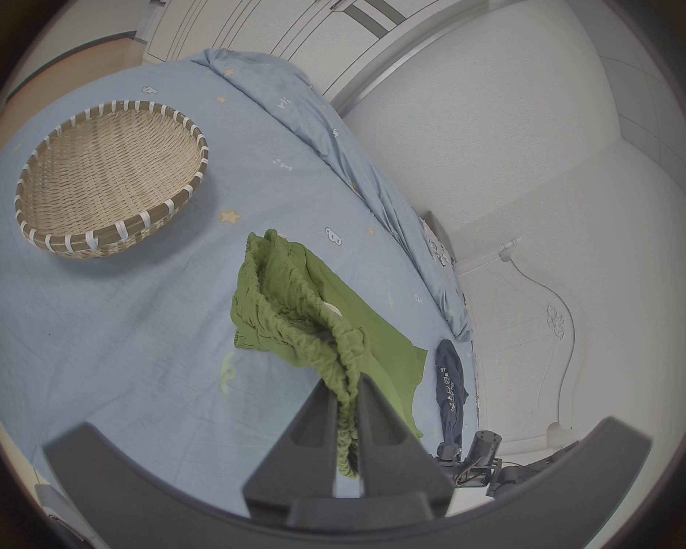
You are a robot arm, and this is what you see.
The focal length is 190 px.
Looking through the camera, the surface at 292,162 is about 17.8 in away.
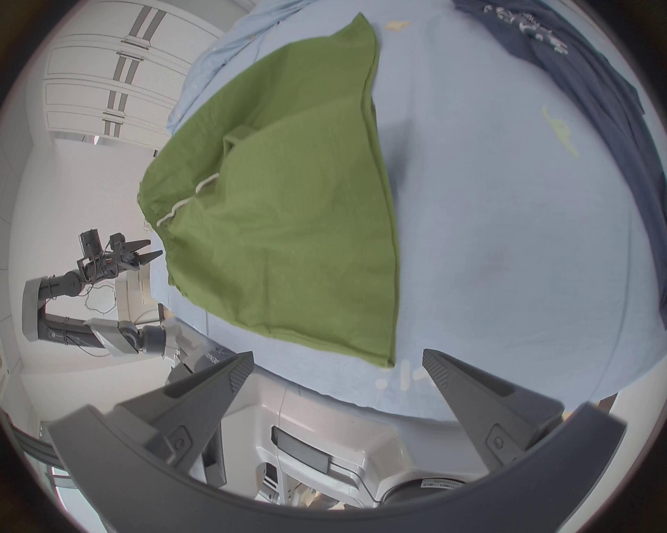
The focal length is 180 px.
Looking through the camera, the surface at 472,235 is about 4.0 in away.
